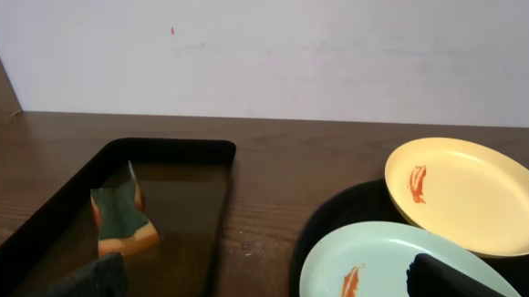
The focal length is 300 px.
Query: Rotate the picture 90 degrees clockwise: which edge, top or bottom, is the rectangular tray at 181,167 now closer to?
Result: Top.
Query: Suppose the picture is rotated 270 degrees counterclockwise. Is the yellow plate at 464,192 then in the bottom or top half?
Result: Bottom.
